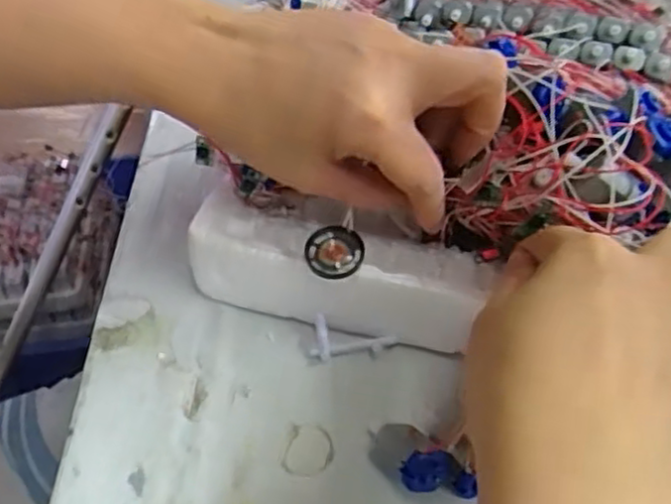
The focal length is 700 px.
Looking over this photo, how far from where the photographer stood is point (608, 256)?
21.7 centimetres

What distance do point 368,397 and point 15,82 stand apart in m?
0.200

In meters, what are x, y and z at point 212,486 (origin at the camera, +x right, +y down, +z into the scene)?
(-0.047, 0.089, 0.265)

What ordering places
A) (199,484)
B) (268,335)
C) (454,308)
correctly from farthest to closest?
(268,335), (454,308), (199,484)

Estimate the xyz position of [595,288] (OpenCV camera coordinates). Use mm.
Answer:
(77, 11, 207)

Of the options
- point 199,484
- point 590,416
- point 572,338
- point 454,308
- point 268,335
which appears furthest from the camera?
point 268,335

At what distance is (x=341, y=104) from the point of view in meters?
0.259

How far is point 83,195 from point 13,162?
466mm

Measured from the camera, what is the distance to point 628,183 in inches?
10.71

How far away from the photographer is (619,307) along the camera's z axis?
0.666ft

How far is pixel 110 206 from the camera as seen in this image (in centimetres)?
107.8

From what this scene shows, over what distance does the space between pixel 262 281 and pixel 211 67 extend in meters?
0.104

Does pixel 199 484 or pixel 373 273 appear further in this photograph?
pixel 373 273

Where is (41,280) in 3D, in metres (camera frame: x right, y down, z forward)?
(-0.317, 0.030, 0.749)

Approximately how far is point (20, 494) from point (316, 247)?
1.756 feet

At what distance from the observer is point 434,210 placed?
0.982 feet

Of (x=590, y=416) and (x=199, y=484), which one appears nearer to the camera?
(x=590, y=416)

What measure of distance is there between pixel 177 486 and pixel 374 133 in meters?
0.153

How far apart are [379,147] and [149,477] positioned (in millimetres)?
155

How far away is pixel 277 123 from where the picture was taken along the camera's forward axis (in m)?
0.272

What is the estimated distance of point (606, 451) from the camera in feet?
0.544

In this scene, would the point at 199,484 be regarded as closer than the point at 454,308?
Yes

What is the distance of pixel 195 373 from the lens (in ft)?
1.019
